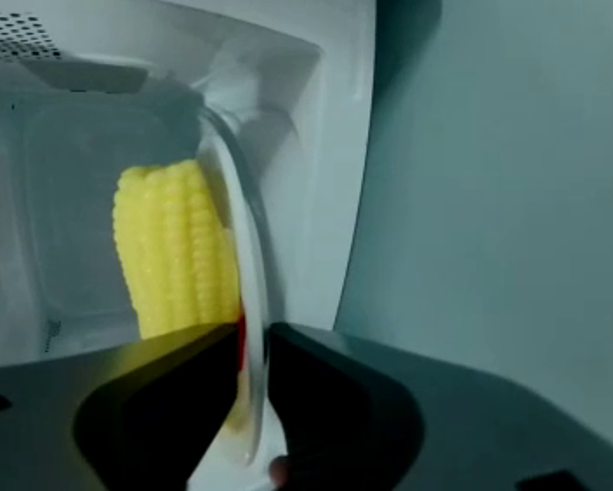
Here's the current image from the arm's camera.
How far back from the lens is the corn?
Roughly 0.090 metres from the viewpoint.
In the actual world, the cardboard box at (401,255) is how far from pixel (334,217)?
I don't see a cardboard box.
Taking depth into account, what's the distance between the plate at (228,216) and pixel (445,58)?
Best guess: 0.104 metres.
